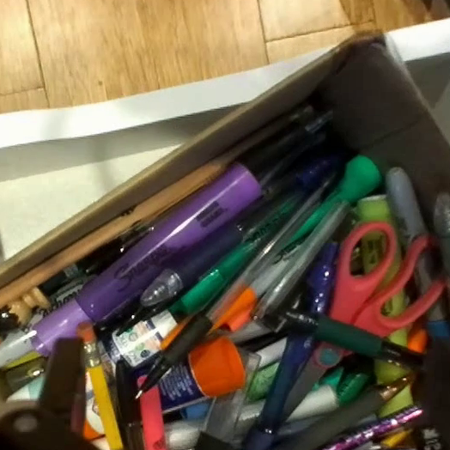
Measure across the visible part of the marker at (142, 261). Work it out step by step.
Physical span ≈ 17.6 cm
Endpoints: (32, 345), (326, 123)
Span in the image = √((326 - 32)² + (345 - 123)²) = 368 px
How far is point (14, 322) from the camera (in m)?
0.28
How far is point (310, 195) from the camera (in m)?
0.29
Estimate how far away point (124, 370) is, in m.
0.29
